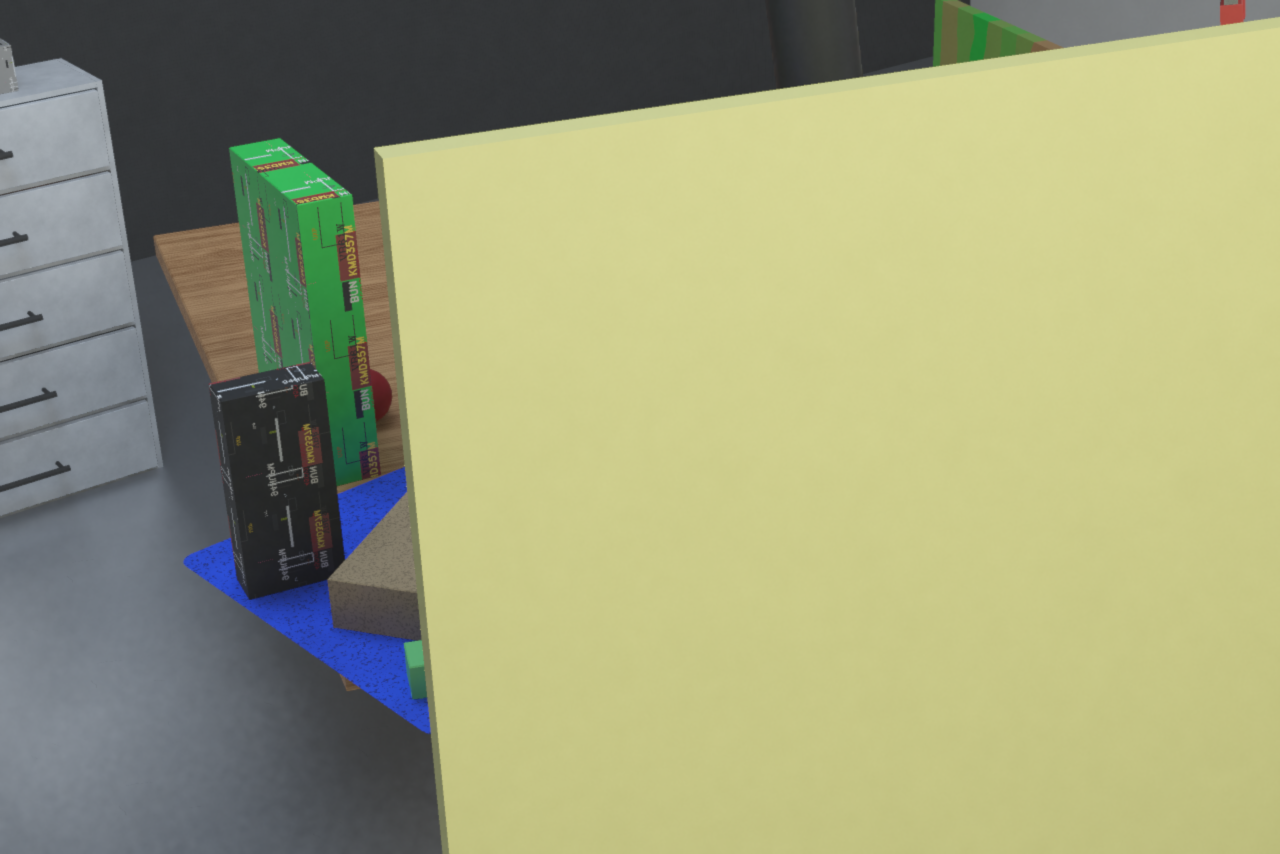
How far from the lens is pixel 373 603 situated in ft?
5.22

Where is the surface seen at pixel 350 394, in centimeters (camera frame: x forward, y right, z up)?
(181.3, -27.0, 3.0)

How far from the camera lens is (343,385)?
5.925ft

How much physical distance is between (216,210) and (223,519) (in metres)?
1.37

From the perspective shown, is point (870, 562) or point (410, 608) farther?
point (410, 608)

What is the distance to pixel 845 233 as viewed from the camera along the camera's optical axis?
1.13 metres

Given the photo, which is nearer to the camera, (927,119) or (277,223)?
(927,119)

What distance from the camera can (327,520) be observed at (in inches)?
65.53

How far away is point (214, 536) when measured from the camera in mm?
3210

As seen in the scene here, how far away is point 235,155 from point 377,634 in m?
0.53

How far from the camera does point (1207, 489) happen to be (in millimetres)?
1318

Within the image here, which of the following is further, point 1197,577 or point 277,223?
point 277,223

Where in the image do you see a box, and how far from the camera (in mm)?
(278, 478), 1628 mm

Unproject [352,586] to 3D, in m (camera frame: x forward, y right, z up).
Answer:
(1.592, -0.236, -0.131)

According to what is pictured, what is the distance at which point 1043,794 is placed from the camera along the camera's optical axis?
4.534 feet

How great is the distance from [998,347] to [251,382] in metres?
0.68

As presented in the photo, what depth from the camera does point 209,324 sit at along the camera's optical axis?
7.249ft

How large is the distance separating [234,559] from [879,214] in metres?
0.77
